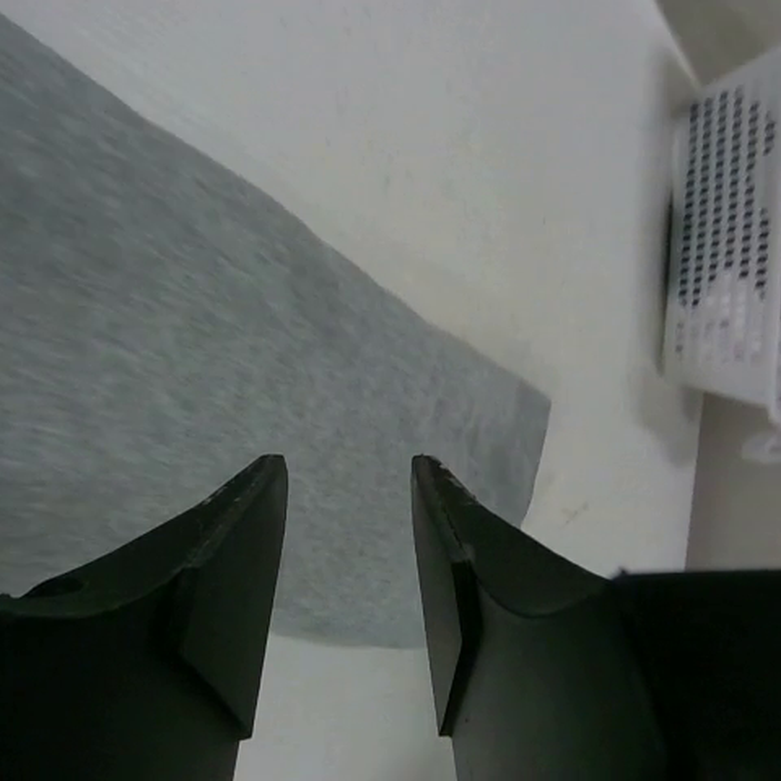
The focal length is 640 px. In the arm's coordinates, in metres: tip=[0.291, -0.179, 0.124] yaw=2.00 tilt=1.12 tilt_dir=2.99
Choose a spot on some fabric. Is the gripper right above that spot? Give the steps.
Fabric: at (101, 324)
Where the gripper would land: (119, 443)
Error right in the image ≈ -0.006 m
Error up in the image ≈ 0.041 m
Image right, in the arm's axes = (cos(yaw), sin(yaw)) = (cos(2.00), sin(2.00)) = (-0.416, 0.909)
Image up, in the arm's axes = (-sin(yaw), cos(yaw)) = (-0.909, -0.416)
Move = error right × image right + error up × image up = -0.006 × (-0.416, 0.909) + 0.041 × (-0.909, -0.416) = (-0.035, -0.023) m
Goal = tip + move = (0.291, -0.179) + (-0.035, -0.023) = (0.256, -0.202) m
Distance to move = √((-0.035)² + (-0.023)²) = 0.042 m
Lined up (within 0.02 m)? 0.042 ≥ 0.02, so no
